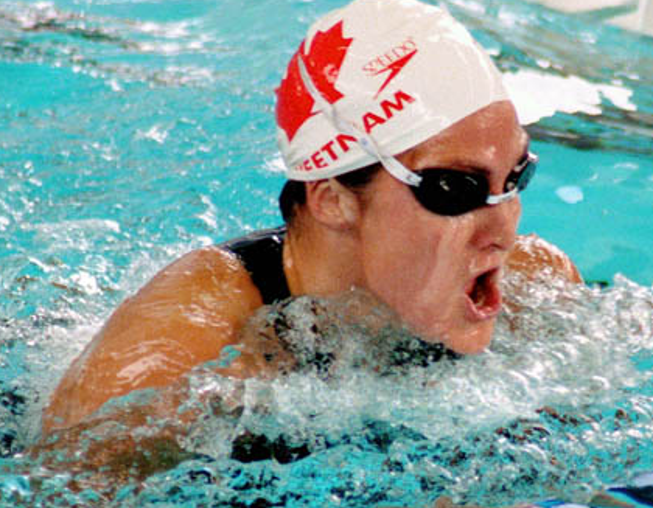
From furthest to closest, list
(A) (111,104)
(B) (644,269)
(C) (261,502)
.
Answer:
(A) (111,104), (B) (644,269), (C) (261,502)

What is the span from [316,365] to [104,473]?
922mm

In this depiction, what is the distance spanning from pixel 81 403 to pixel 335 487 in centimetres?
60

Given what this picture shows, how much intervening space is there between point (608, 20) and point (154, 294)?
8.21m

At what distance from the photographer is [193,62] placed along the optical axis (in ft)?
40.0

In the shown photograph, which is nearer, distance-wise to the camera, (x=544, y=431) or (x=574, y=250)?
(x=544, y=431)

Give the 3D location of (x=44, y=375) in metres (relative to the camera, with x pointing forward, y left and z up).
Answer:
(6.37, 0.70, -0.30)

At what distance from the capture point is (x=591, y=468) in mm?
5589

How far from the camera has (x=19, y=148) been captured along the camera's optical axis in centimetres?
1015

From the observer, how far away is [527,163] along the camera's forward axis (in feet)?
17.7

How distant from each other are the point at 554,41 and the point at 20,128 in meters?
3.37

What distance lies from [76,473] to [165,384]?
0.27m

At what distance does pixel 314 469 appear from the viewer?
5374mm

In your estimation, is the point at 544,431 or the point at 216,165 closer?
the point at 544,431

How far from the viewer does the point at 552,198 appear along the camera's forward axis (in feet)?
32.6

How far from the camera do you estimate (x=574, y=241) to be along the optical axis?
940cm

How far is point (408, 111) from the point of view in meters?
5.34

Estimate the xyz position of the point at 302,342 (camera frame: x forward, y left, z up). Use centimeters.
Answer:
(570, 5, -20)

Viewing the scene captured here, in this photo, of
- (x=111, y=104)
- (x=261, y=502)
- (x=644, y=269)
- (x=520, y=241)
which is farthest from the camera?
(x=111, y=104)

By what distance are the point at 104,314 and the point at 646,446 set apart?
218cm

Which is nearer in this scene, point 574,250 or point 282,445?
point 282,445

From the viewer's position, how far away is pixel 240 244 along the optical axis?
19.5 feet

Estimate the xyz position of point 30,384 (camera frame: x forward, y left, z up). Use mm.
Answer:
(6219, 722, -318)
